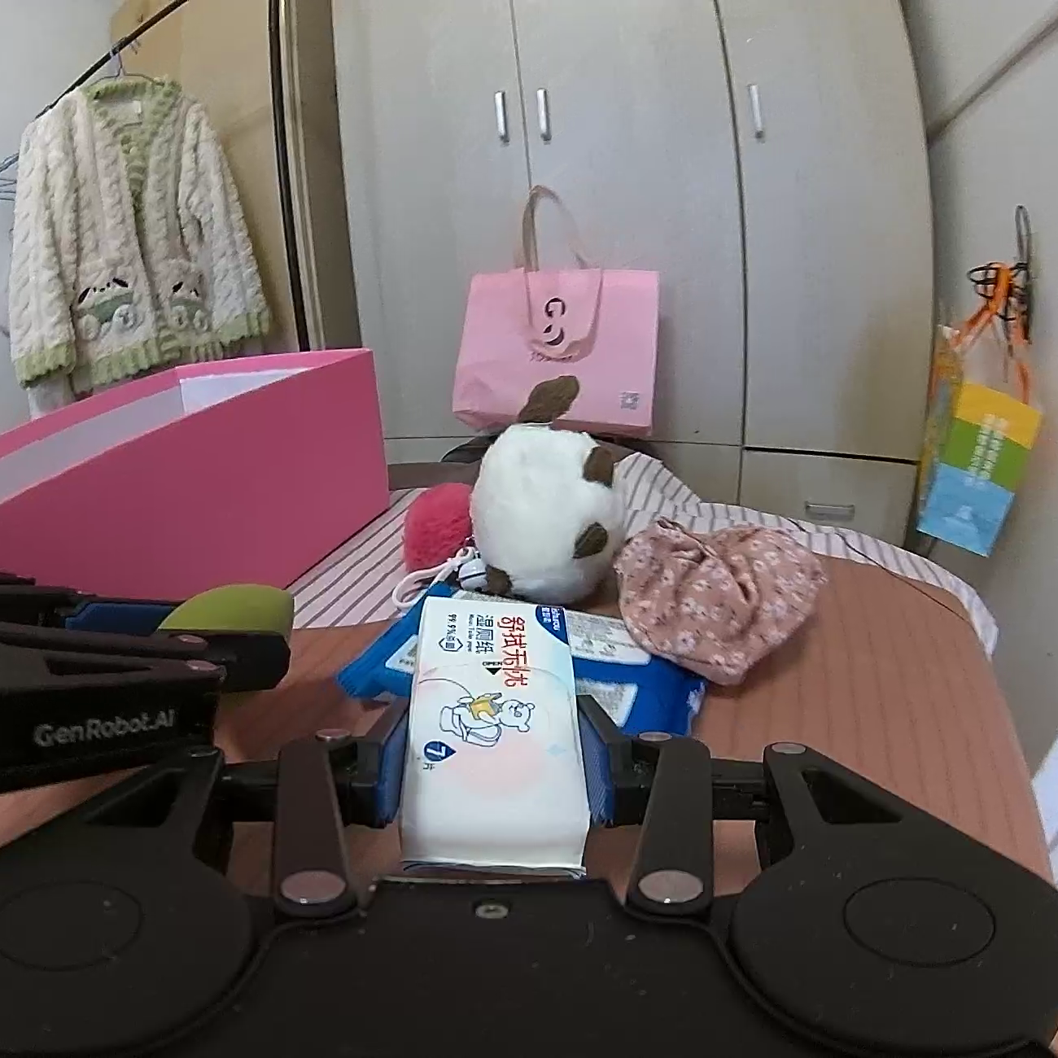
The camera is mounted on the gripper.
From this photo, how wide is the small white wet-wipe pack near 492,791 in metres? No need to be exact. Leave out the unit. 0.04
